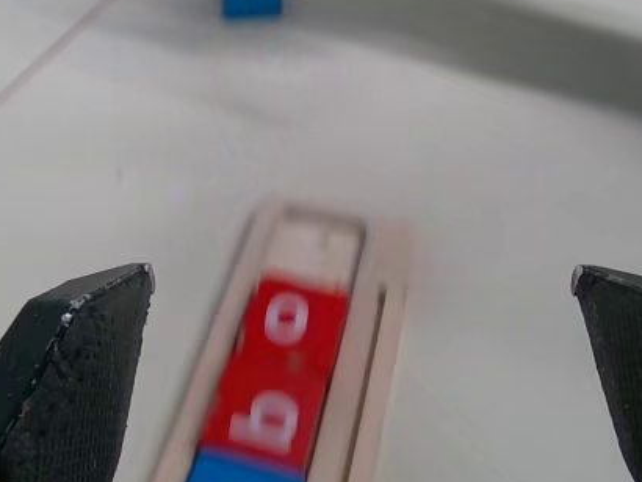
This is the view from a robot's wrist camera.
what depth is the spot at (210, 296) at
20.8 cm.
Depth check: which is nearer the camera, the spot at (287, 448) or the spot at (121, 401)?
The spot at (121, 401).
How far is the spot at (251, 154) from me, looking through this camera?
24.9 cm.
Which has the larger depth value, the spot at (426, 313) or the spot at (296, 63)?
The spot at (296, 63).
Camera distance of the spot at (277, 133)?
25.7 cm.
